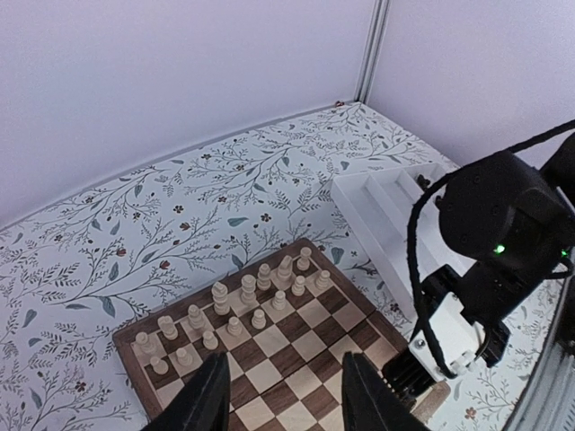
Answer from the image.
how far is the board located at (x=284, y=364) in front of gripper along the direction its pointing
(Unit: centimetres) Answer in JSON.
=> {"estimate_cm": 13.9}
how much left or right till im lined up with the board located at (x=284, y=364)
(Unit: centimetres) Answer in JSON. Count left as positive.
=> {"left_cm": 0.2}
